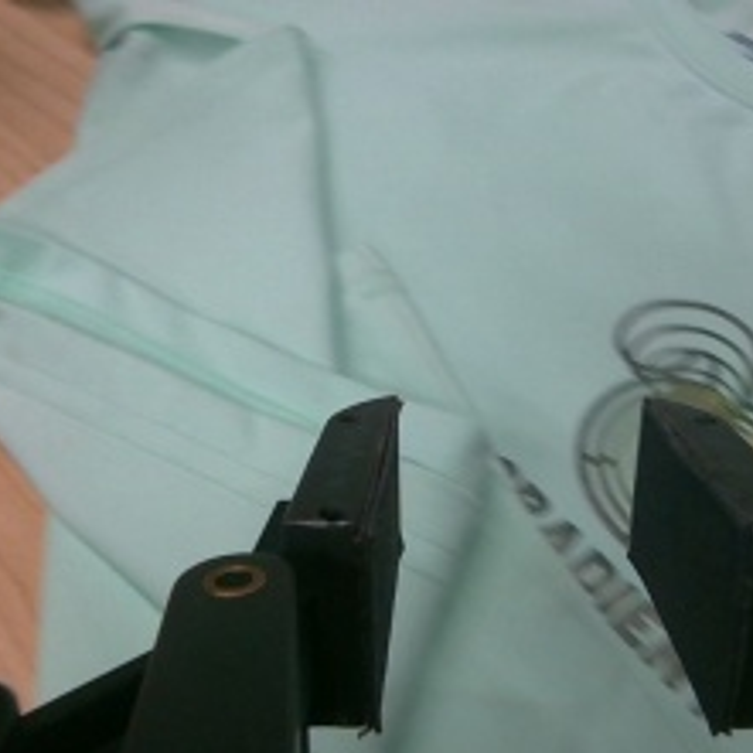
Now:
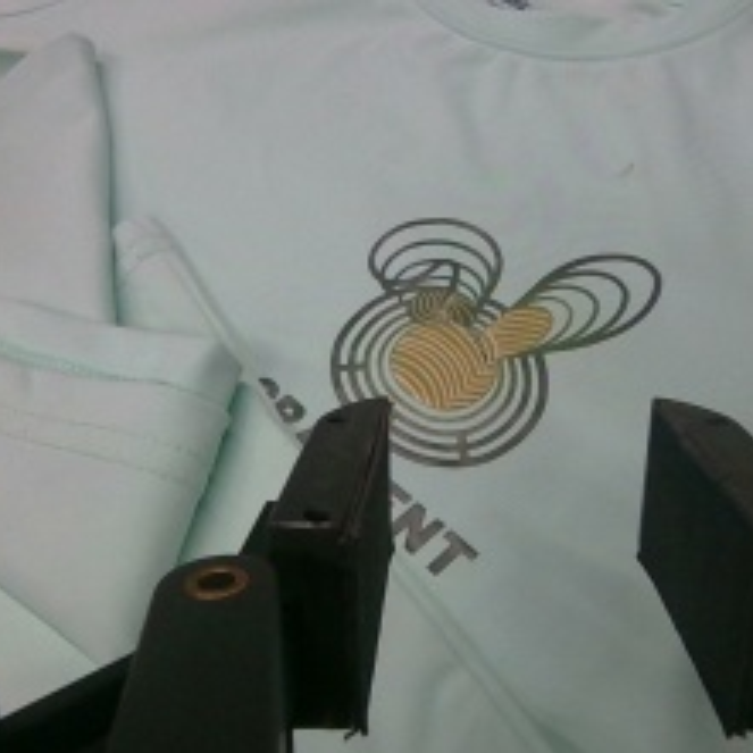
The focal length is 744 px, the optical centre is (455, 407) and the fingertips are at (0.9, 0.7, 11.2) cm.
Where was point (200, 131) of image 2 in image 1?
[427, 158]
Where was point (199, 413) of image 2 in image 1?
[453, 502]
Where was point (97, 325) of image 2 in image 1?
[320, 370]
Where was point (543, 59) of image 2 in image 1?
out of view
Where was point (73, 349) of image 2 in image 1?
[296, 396]
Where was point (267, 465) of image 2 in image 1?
[514, 563]
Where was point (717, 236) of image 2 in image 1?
out of view
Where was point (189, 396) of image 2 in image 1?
[436, 477]
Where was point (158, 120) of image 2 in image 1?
[379, 137]
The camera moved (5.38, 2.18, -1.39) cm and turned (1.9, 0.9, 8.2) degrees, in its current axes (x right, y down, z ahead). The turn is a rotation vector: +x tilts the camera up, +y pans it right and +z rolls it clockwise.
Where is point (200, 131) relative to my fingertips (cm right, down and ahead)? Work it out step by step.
Same point in image 1: (427, 158)
Lens distortion: small
With the camera's turn undone = (427, 158) rotated by (-1.9, -0.9, -8.2) degrees = (383, 192)
Parallax in x = 383 - 200 = 183 px
Pixels from centre = 383 - 455 = -72 px
Depth = (focal length * move right - pixels from centre * move ahead) / parallax = (744 * 5.38 - (-72) * (-1.39)) / 183 = (4002.72 - 100.08) / 183 = 3902.64 / 183 = 21.3 cm
Right of the camera = (x - centre x) * depth / focal length = (200 - 455) * 21.3 / 744 = -7.3 cm
Down from the camera = (y - centre y) * depth / focal length = (131 - 407) * 21.3 / 744 = -7.9 cm
Offset = (right, down, depth) - fingertips = (-7.3, -7.9, 21.3) - (0.9, 0.7, 11.2) = (-8.2, -8.6, 10.1) cm
Is that point where the fingertips would close? no
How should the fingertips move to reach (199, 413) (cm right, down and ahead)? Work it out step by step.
Same point in image 1: (453, 502)
Lens distortion: small
With the camera's turn undone = (453, 502) rotated by (-1.9, -0.9, -8.2) degrees = (457, 527)
Parallax in x = 457 - 199 = 258 px
Pixels from centre = 457 - 455 = 2 px
Depth = (focal length * move right - pixels from centre * move ahead) / parallax = (744 * 5.38 - 2 * (-1.39)) / 258 = (4002.72 - (-2.78)) / 258 = 4005.5 / 258 = 15.5 cm
Right of the camera = (x - centre x) * depth / focal length = (199 - 455) * 15.5 / 744 = -5.3 cm
Down from the camera = (y - centre y) * depth / focal length = (413 - 407) * 15.5 / 744 = 0.1 cm
Offset = (right, down, depth) - fingertips = (-5.3, 0.1, 15.5) - (0.9, 0.7, 11.2) = (-6.2, -0.6, 4.3) cm
Is that point where the fingertips would close? no
